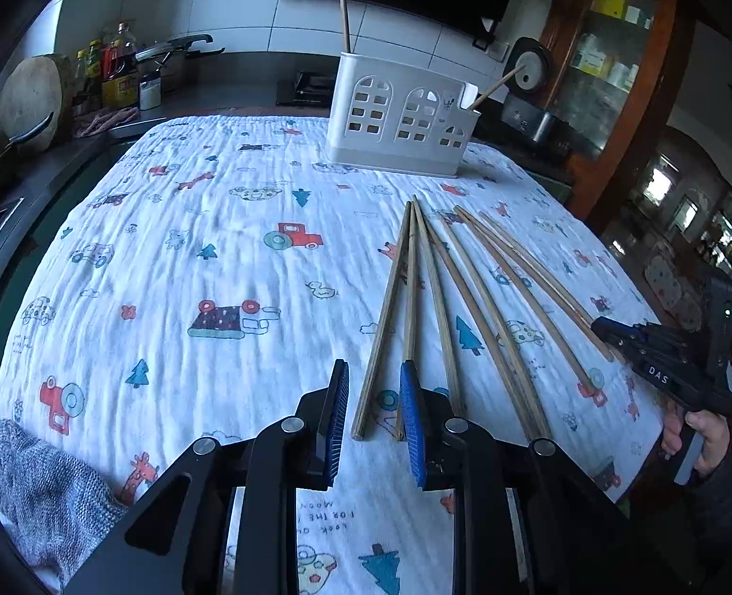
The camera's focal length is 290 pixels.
Who's closer to the camera, the surface at (447, 80) or the surface at (477, 414)?
A) the surface at (477, 414)
B) the surface at (447, 80)
A
which one closer to camera, the surface at (322, 229) or the surface at (511, 375)?
A) the surface at (511, 375)
B) the surface at (322, 229)
A
How far from the camera would you say the surface at (153, 207) is?
A) 217 millimetres
B) 131 millimetres
A
Quick one: depth of the surface at (512, 382)?
A) 247 millimetres
B) 80 millimetres
C) 116 millimetres
D) 169 millimetres
D
Range to the surface at (320, 341)?
A) 247 millimetres
B) 167 millimetres
B
